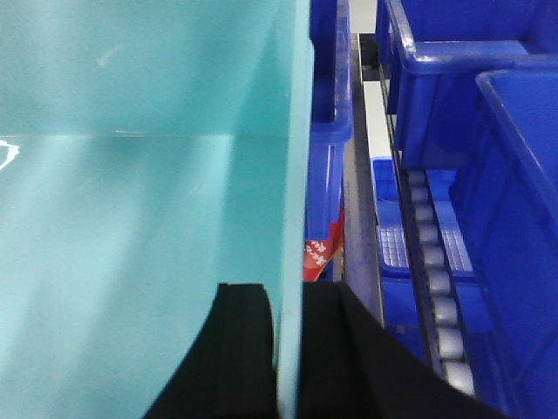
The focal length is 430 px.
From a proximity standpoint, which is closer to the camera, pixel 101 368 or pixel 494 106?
pixel 101 368

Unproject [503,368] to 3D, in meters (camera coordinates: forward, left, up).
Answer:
(0.406, -0.210, -0.164)

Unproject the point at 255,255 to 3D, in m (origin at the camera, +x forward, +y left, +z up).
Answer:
(0.211, 0.011, -0.030)

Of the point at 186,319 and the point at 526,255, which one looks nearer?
the point at 186,319

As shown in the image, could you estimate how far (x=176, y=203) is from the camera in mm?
215

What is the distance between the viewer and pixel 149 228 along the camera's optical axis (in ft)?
0.699

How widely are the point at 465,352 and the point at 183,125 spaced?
37.7cm

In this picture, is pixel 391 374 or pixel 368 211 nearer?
pixel 391 374

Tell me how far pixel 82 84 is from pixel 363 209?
0.433 metres

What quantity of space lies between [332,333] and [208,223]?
5.04 inches

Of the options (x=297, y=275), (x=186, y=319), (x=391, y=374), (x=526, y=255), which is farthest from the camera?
(x=526, y=255)

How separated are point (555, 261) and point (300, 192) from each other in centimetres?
27.5

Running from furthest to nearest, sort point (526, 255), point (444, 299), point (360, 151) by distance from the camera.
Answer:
point (360, 151)
point (444, 299)
point (526, 255)

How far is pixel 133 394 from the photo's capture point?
0.680ft

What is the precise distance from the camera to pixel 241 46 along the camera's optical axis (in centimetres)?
22.8

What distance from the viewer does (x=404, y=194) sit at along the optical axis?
0.598 metres

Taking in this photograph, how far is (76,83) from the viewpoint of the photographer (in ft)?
0.724

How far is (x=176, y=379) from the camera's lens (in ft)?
0.254

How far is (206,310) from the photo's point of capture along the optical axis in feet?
0.681

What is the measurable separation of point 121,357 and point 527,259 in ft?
1.085

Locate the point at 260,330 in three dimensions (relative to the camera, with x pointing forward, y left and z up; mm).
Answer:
(94, 4, -30)

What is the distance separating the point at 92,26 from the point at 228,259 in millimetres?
129

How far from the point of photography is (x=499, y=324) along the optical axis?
422 mm
